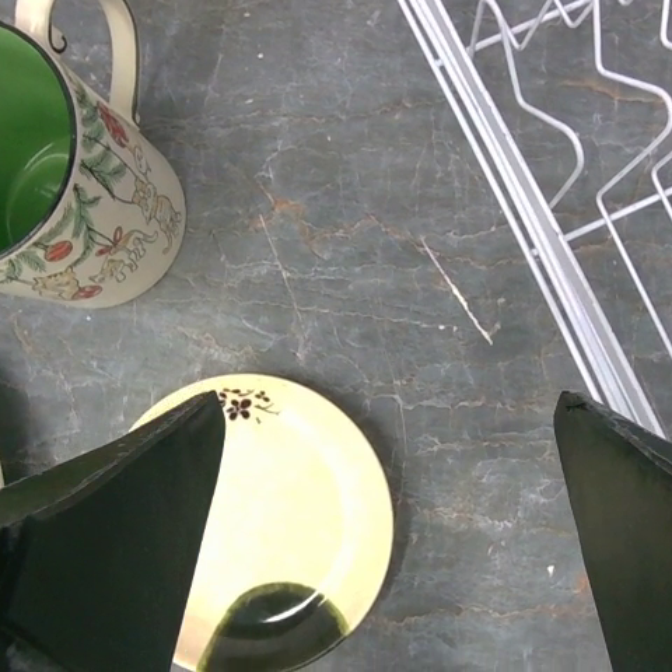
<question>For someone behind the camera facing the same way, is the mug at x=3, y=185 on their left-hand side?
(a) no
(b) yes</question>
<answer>(b) yes</answer>
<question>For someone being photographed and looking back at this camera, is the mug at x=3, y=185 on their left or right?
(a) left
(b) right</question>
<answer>(b) right</answer>
